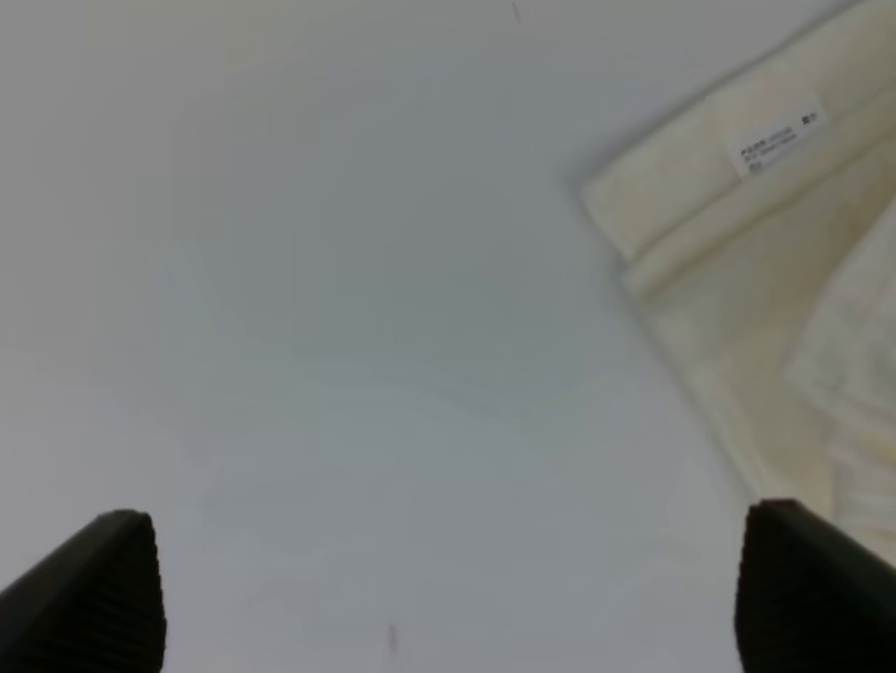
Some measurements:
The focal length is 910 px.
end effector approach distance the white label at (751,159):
15 cm
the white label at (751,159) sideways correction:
9 cm to the right
